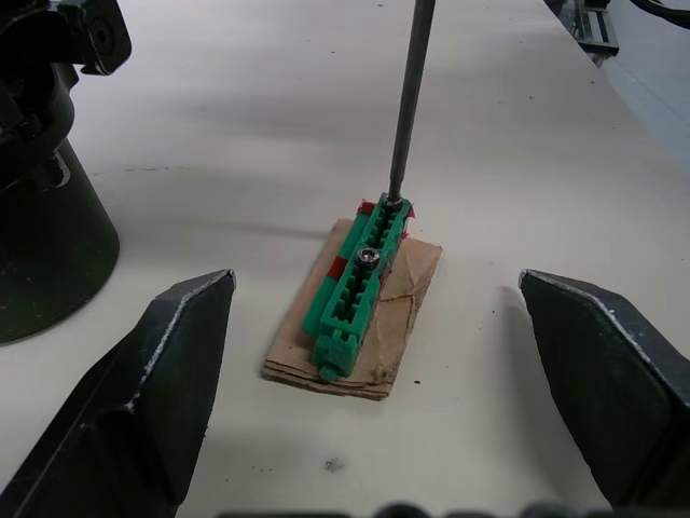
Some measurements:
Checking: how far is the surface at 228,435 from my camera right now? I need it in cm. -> 8.4 centimetres
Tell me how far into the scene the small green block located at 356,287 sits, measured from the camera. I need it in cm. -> 9.4 centimetres
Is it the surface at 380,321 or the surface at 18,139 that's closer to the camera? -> the surface at 18,139
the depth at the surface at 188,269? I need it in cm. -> 11.2 centimetres
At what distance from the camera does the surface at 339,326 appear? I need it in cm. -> 8.5 centimetres
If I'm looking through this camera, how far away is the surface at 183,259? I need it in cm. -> 11.4 centimetres
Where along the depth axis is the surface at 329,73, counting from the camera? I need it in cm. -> 18.6 centimetres
